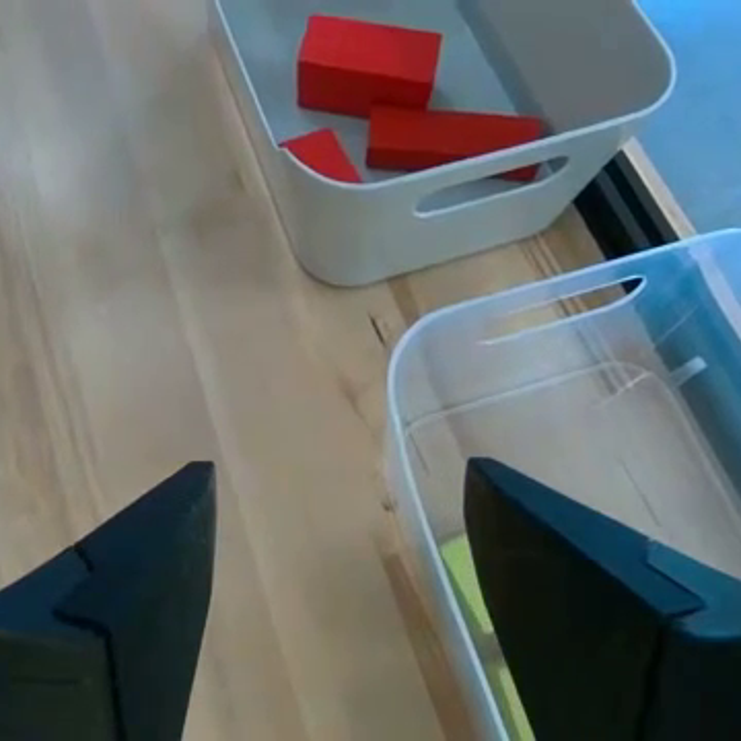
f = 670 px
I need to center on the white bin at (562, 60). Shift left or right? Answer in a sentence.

For the white bin at (562, 60), it's right.

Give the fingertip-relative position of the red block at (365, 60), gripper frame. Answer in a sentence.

I'd say 2.4 centimetres right, 8.0 centimetres up and 22.5 centimetres forward.

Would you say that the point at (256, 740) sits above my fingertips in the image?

No.

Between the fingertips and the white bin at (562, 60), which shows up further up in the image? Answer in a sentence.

In the image, the white bin at (562, 60) appears further up.

